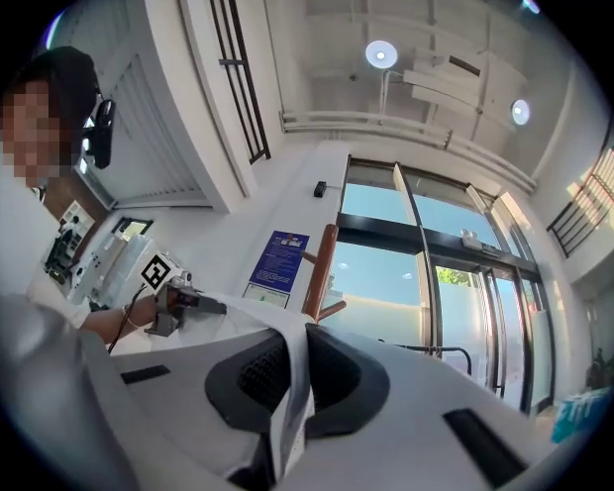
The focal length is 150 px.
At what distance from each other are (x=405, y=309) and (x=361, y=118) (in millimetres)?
3064

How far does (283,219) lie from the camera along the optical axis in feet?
4.107

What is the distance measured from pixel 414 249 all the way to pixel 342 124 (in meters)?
2.515

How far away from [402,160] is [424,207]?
4.087ft

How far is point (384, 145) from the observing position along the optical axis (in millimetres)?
2339

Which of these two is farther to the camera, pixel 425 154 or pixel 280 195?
pixel 425 154

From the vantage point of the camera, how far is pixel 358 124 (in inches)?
88.25

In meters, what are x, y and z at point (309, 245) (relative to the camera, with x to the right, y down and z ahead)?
(0.018, -0.003, 1.069)

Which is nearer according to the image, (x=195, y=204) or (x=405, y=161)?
(x=195, y=204)

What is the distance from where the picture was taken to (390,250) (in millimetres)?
1428

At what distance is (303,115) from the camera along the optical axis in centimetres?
238.5

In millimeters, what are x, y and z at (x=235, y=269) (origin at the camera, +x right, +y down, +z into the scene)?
(-518, 174, 1007)

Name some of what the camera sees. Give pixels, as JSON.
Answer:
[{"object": "cloth", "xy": [289, 409]}]

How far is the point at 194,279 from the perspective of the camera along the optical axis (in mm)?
991

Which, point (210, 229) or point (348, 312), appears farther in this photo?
point (210, 229)

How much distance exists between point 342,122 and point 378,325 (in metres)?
3.169

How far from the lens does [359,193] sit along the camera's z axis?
1.963 meters

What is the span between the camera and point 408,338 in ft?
3.060
